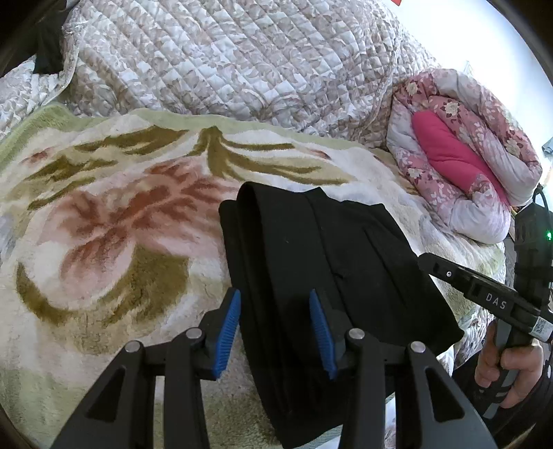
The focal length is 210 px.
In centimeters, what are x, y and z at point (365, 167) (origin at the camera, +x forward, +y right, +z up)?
(39.0, 18.7, 14.3)

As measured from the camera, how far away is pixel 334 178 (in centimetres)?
30.8

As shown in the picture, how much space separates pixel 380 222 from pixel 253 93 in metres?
0.360

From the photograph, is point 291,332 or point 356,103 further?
point 356,103

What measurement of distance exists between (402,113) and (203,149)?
0.544 m

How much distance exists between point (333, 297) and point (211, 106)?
1.378ft

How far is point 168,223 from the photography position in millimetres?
169

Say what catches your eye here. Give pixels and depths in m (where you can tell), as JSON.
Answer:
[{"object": "rolled pink floral duvet", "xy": [467, 155]}, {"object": "floral fleece blanket", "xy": [104, 242], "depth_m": 0.145}, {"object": "quilted beige cover", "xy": [225, 69], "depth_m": 0.326}]

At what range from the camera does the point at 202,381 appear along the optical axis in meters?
0.100

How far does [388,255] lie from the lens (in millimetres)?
186

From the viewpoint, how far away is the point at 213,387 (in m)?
0.100

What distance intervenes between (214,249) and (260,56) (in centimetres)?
43.0

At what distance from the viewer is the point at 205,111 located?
36.8 cm

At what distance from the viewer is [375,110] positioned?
0.454 m

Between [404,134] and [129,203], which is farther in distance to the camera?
[404,134]

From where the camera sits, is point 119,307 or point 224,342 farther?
point 119,307

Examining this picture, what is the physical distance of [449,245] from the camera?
272mm

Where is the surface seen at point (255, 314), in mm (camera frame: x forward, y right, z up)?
(128, -11, -49)
